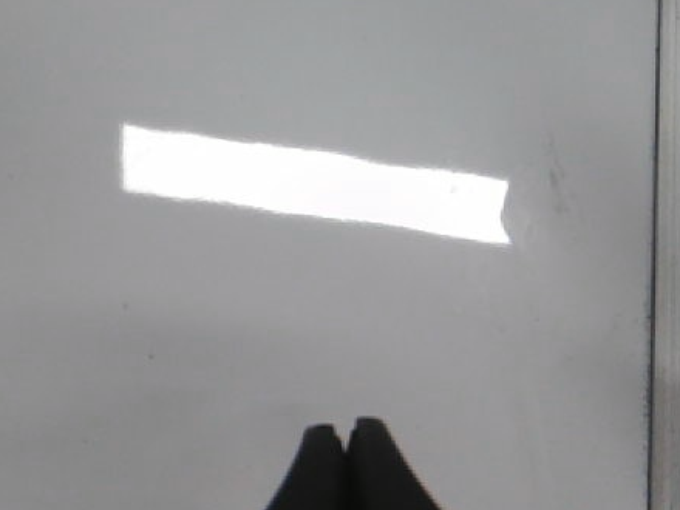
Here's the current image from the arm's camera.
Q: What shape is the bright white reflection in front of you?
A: A long, slightly slanted rectangle
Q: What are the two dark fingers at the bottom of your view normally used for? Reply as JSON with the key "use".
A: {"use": "gripping and holding objects"}
Q: how far away is the spot at pixel (x=112, y=336) from the whiteboard at (x=79, y=385)
A: 1.2 centimeters
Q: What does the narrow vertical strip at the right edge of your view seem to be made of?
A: It seems to be made of metal.
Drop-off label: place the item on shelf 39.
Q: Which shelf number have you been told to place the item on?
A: Shelf 39
